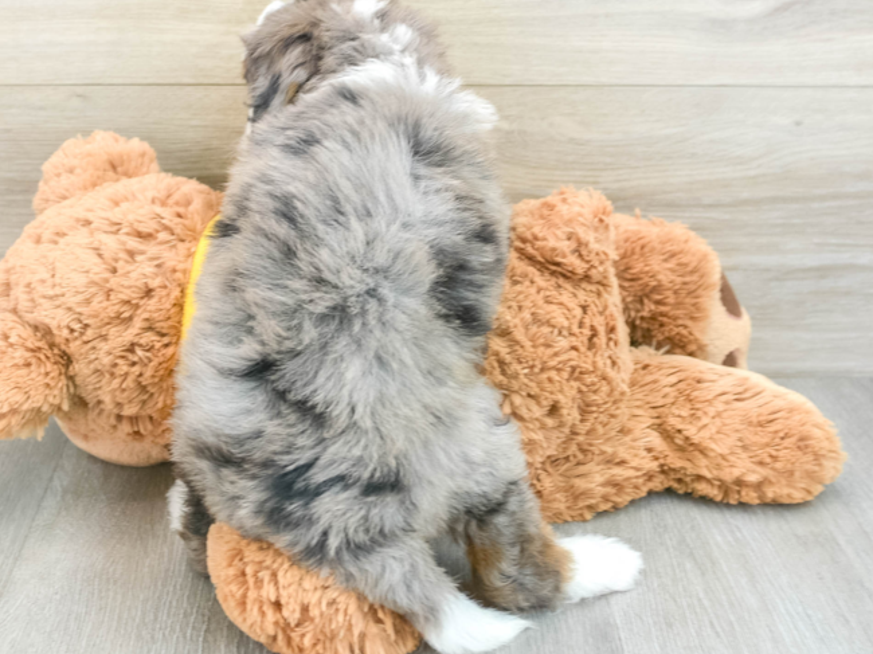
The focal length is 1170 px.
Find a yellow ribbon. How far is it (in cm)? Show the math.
Position in the image: (195, 275)
Edges: (181, 340), (215, 215)
Span in the image = √((215 - 181)² + (340 - 215)²) = 130 px
True span ≈ 6.7 cm
Depth = focal length · true span / span in the image = 1170 · 6.7 / 130 = 60.3 cm
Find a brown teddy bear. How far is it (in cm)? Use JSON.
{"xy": [558, 367], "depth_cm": 61.2}
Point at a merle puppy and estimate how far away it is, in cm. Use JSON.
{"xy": [364, 333], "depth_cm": 51.7}
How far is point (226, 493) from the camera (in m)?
0.543
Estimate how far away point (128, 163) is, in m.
0.681
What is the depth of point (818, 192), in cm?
73.4
